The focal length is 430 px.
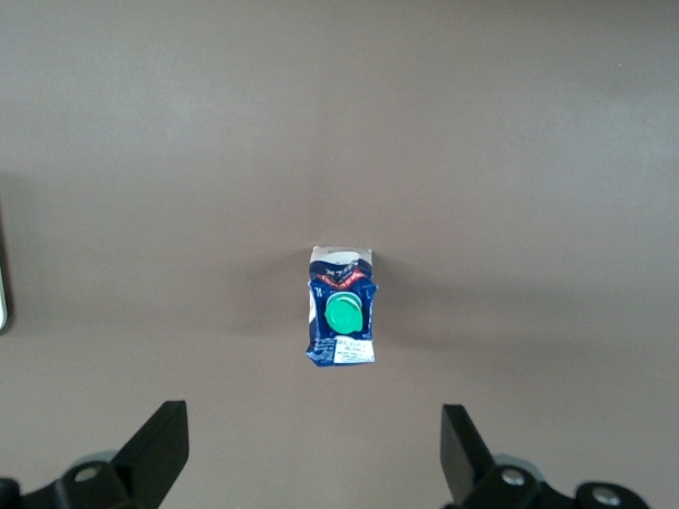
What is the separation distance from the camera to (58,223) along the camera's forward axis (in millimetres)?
557

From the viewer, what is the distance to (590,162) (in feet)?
1.717

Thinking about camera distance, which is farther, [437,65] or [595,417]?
[595,417]

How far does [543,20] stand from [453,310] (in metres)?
0.364

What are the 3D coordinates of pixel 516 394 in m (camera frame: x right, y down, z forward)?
(0.241, 0.191, 0.579)

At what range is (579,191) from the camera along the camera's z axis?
0.530 metres

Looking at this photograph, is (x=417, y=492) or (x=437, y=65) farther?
(x=417, y=492)

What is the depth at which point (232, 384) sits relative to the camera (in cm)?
58.9

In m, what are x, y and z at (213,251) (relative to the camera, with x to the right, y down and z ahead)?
(-0.162, -0.004, 0.557)

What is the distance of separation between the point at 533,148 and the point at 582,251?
14.6cm

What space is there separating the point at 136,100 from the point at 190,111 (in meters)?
0.067

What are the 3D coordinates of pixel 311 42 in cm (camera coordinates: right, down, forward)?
(-3.3, -25.1, 51.0)

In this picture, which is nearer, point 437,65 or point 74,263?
point 437,65

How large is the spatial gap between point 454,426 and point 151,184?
51.6 centimetres

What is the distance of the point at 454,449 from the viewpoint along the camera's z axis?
0.129 metres

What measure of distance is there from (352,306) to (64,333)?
44.5cm

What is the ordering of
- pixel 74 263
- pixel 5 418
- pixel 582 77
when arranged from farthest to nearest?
pixel 5 418 → pixel 74 263 → pixel 582 77

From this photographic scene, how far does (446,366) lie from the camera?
22.62 inches

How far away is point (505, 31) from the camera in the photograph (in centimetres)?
50.1

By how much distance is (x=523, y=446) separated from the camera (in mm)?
591

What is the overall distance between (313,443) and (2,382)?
0.438 meters

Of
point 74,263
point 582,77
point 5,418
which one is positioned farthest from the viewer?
point 5,418

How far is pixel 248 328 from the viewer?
0.574 m
